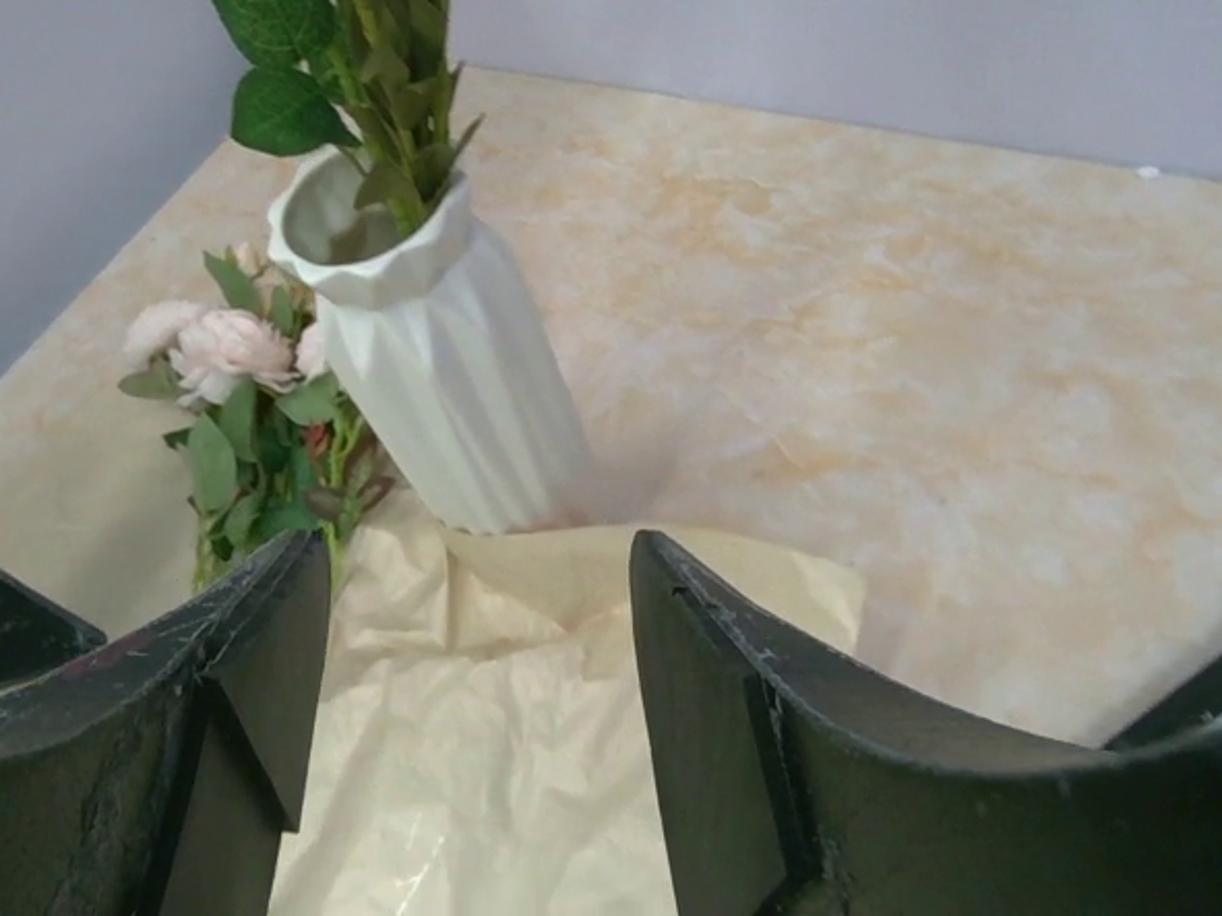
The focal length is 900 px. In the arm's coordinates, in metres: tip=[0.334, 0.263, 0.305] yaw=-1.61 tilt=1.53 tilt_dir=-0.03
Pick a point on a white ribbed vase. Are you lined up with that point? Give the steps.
White ribbed vase: pixel (439, 346)
Spot straight below the gripper: (672, 887)
Error right in the image ≈ -0.038 m
Error up in the image ≈ 0.132 m
Image right, in the arm's axes = (cos(yaw), sin(yaw)) = (cos(-1.61), sin(-1.61)) = (-0.039, -0.999)
Image up, in the arm's axes = (-sin(yaw), cos(yaw)) = (0.999, -0.039)
Move = error right × image right + error up × image up = -0.038 × (-0.039, -0.999) + 0.132 × (0.999, -0.039) = (0.133, 0.033) m
Goal = tip + move = (0.334, 0.263) + (0.133, 0.033) = (0.467, 0.296) m
Length of the move = √(0.133² + 0.033²) = 0.137 m
Lined up (within 0.02 m)? 0.137 ≥ 0.02, so no
